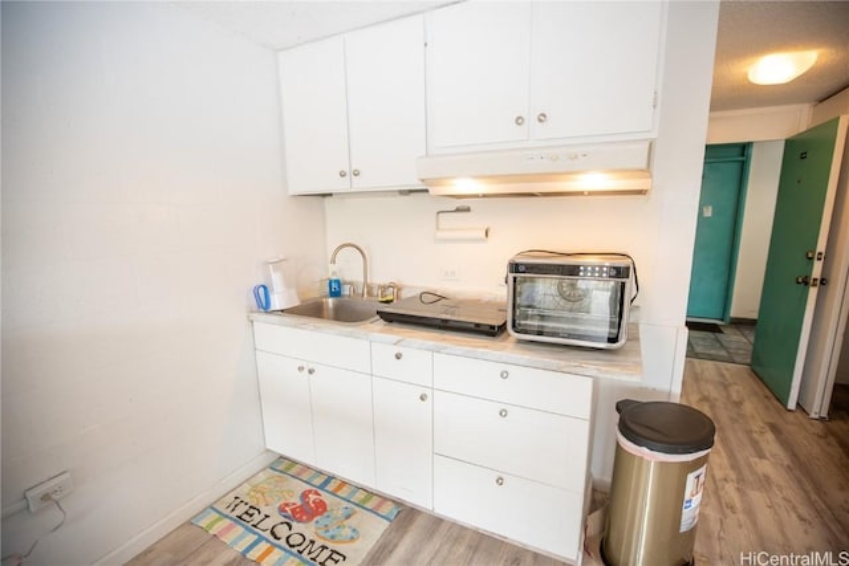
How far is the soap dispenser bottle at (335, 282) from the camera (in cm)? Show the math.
Opposite edges: (333, 263), (335, 297)
True size ~ 21.4 cm
Size in the image = sqrt((335 - 333)**2 + (297 - 263)**2) = 34 px
Focal length ~ 380 px
Depth = focal length * true size / size in the image = 380 * 21.4 / 34 = 239.2 cm
